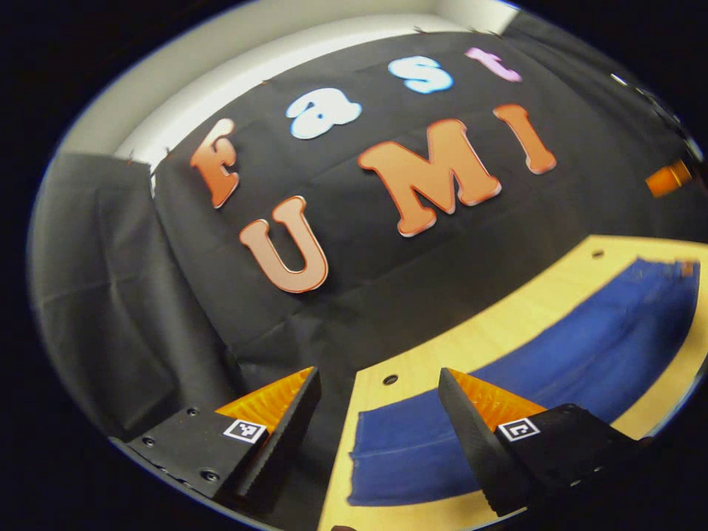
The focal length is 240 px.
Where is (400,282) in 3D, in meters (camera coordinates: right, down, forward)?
(0.145, 0.058, 0.717)

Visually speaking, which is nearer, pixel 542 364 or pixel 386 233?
pixel 542 364

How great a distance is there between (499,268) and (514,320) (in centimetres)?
20.5

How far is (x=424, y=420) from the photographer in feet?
1.314

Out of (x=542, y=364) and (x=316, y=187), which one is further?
(x=316, y=187)

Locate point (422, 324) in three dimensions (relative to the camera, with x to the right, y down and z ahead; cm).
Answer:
(22.7, 22.2, 73.8)

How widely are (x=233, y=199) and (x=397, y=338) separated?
0.780 m

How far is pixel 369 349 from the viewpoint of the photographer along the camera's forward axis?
2.564 ft

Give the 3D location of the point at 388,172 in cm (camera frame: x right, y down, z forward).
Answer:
(9.6, -31.4, 64.3)

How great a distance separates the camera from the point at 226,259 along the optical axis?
0.745 meters

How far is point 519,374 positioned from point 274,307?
0.748 m

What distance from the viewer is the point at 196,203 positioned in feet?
2.364

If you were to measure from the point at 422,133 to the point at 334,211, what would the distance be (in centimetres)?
39.6

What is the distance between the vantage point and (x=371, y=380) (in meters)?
0.703

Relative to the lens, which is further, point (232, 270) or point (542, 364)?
point (232, 270)

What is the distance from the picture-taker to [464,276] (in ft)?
2.258

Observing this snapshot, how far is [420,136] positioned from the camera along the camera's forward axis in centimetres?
60.9

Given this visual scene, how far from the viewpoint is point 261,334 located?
0.779m

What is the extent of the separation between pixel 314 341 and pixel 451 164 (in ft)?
2.630

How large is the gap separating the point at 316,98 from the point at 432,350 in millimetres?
1028

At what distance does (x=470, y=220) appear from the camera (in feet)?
2.141
